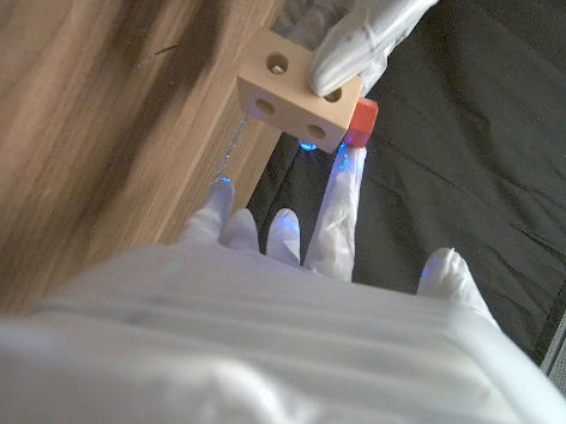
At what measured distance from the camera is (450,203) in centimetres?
62.5

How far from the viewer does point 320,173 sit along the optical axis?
2.069 ft

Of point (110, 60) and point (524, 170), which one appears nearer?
point (110, 60)

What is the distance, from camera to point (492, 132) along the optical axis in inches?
24.75

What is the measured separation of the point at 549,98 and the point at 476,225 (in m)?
0.348

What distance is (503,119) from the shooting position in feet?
2.062

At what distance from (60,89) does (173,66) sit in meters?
0.084

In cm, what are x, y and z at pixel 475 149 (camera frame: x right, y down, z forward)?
(47.7, -14.3, 62.9)

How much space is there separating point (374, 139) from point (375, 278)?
1.019 ft

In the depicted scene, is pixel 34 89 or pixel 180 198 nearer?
pixel 34 89

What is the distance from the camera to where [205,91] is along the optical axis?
0.870 feet

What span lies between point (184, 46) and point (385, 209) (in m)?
0.539

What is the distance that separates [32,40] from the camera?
0.126 m

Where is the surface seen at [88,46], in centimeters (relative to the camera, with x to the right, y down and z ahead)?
(-9.9, -7.9, 14.8)

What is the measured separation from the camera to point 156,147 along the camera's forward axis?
235 millimetres

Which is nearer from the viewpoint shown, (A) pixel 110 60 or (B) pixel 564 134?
(A) pixel 110 60

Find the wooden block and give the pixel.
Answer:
(297,92)

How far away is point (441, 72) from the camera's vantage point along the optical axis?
0.637 metres
